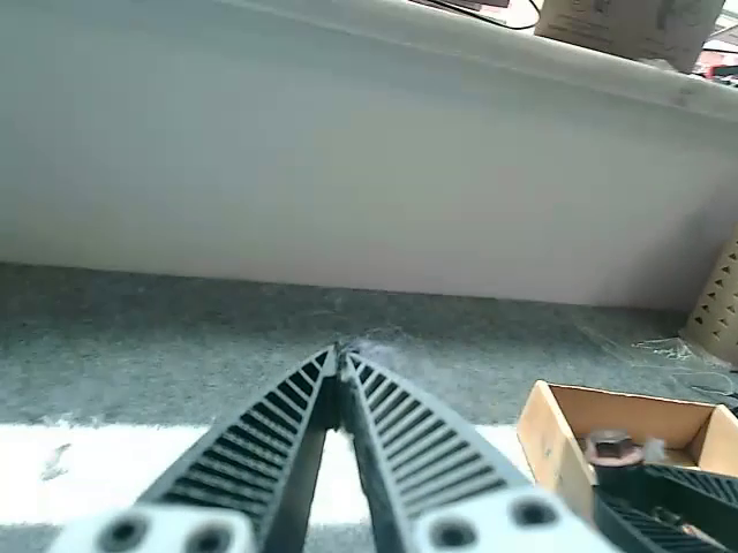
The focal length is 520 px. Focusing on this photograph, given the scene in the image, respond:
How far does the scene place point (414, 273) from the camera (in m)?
0.547

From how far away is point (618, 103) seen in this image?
50.2 centimetres

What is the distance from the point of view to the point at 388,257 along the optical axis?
53.0cm

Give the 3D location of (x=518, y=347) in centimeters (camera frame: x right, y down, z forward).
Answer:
(14.4, 6.9, 50.2)

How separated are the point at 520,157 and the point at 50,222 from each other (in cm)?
42.9

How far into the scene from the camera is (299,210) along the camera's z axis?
0.485 meters

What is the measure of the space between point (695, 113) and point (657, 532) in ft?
1.612

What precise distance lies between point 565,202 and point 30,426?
0.498 metres

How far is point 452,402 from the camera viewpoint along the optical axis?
409mm

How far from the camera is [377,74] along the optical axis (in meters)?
0.440

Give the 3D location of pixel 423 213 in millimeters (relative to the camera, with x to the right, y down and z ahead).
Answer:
(54, -62, 515)

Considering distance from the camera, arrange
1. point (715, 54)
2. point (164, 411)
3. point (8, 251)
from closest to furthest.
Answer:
point (164, 411), point (8, 251), point (715, 54)

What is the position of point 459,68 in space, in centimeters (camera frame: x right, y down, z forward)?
(7.9, -18.1, 45.3)

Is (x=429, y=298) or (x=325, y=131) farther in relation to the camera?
(x=429, y=298)

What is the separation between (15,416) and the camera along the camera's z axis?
0.313 meters

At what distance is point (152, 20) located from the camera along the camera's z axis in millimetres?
386

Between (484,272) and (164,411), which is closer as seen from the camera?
(164,411)

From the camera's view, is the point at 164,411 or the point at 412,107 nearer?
the point at 164,411

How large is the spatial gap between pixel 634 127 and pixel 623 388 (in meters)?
0.256

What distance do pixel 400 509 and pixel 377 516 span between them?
1.5cm

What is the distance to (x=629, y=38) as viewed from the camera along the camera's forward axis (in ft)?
1.714

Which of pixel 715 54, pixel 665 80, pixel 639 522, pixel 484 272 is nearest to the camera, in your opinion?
pixel 639 522

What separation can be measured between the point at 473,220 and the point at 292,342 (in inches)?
8.90
